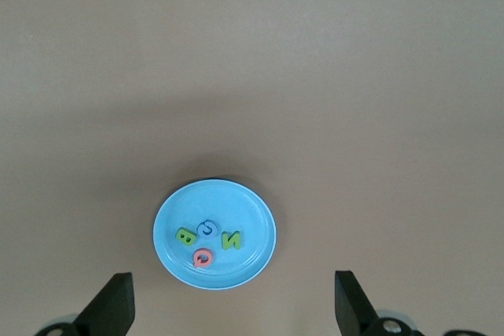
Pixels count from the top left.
<question>The blue plate located at (214,228) within 60 centimeters of the fingers' ends?
A: No
B: Yes</question>
<answer>B: Yes</answer>
